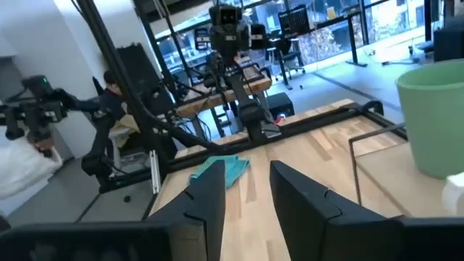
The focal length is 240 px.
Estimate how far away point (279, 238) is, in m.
0.464
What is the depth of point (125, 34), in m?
4.313
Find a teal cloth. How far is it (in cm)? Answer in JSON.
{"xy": [235, 164], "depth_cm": 76.5}
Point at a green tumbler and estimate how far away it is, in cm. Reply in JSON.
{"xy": [442, 97], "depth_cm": 23.5}
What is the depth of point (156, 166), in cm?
84.2
